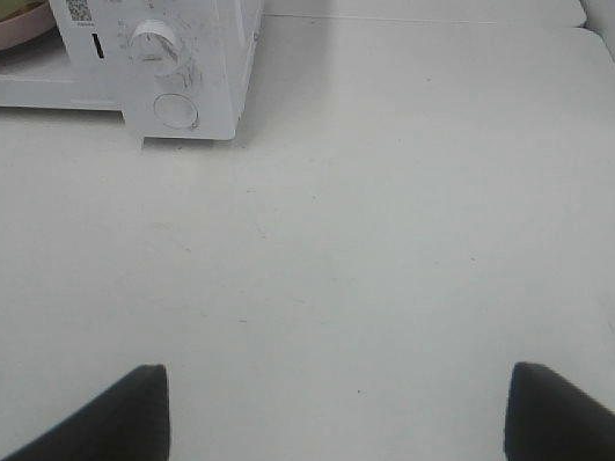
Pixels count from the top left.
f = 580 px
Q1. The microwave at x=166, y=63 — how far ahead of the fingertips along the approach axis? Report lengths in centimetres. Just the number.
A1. 36.0

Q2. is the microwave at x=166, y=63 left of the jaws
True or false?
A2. True

